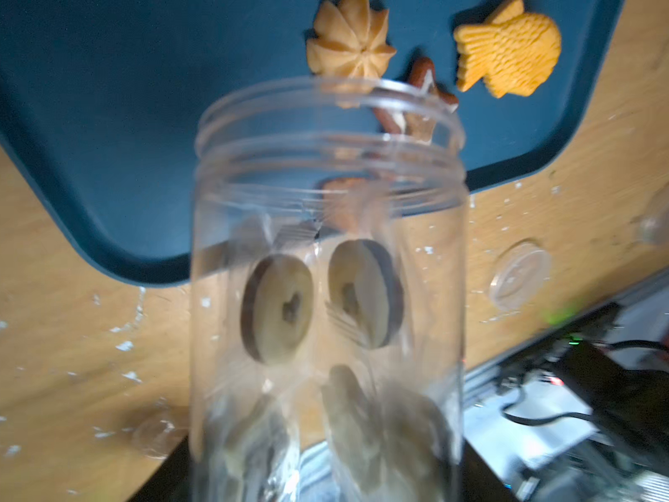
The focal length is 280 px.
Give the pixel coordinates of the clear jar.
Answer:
(328, 182)

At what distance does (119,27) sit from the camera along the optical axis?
0.101 m

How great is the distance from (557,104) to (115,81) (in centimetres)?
26.5

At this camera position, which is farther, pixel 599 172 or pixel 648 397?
pixel 648 397

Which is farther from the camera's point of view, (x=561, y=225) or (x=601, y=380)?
(x=601, y=380)

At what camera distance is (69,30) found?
9.6cm

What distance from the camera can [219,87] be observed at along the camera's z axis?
0.401ft

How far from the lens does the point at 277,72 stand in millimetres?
129

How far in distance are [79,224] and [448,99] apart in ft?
0.662

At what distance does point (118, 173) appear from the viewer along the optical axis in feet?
0.401

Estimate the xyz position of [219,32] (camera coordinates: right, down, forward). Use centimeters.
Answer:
(-4.7, -8.4, 11.4)

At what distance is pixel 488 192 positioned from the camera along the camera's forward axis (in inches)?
8.95

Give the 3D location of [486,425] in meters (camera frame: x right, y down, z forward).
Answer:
(0.230, 0.249, 0.439)

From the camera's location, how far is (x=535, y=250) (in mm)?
294

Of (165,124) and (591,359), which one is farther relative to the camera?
(591,359)

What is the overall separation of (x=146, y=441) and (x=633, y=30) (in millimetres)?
452

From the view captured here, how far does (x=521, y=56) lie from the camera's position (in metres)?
0.159

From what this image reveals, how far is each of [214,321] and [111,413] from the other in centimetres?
19.7
